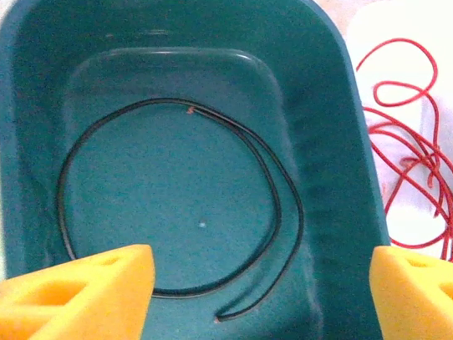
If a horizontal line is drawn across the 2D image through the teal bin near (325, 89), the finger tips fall below it.
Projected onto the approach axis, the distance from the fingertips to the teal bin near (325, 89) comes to 0.120 m.
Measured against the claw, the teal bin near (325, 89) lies right.
